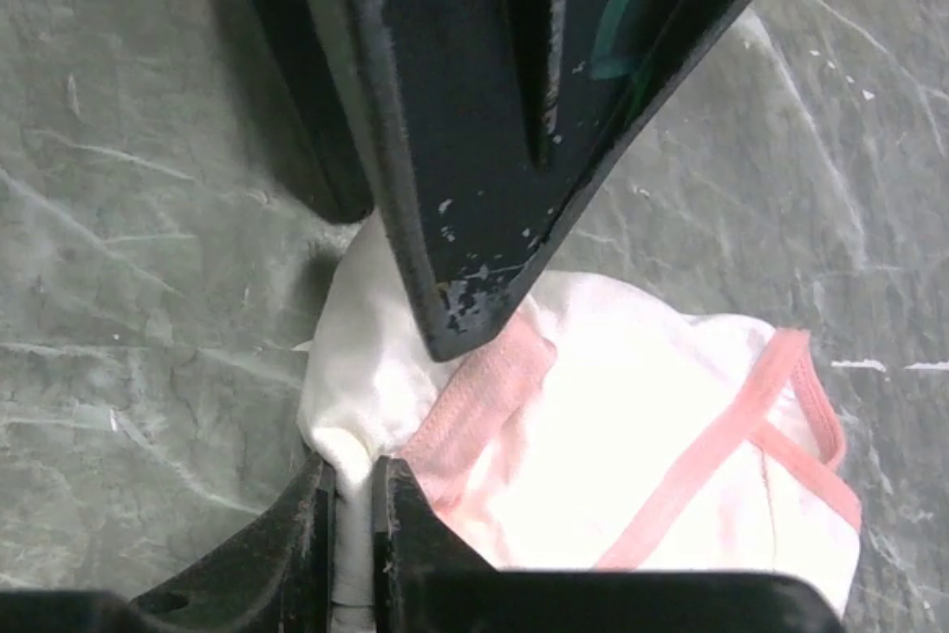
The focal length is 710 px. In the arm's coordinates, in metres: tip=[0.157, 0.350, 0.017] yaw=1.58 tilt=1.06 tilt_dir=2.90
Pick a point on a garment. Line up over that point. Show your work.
Garment: at (618, 444)
Going straight down, the gripper lands at: (344, 477)
Error right in the picture ≈ 0.067 m
Error up in the picture ≈ 0.008 m
Picture right, in the arm's axes = (cos(yaw), sin(yaw)) = (cos(1.58), sin(1.58)) = (-0.009, 1.000)
Picture up, in the arm's axes = (-sin(yaw), cos(yaw)) = (-1.000, -0.009)
Move = error right × picture right + error up × picture up = 0.067 × (-0.009, 1.000) + 0.008 × (-1.000, -0.009) = (-0.009, 0.067) m
Target = tip + move = (0.157, 0.350) + (-0.009, 0.067) = (0.148, 0.417) m
Distance to move = √((-0.009)² + 0.067²) = 0.068 m
Lined up before the move (within 0.02 m)? 0.068 ≥ 0.02, so no
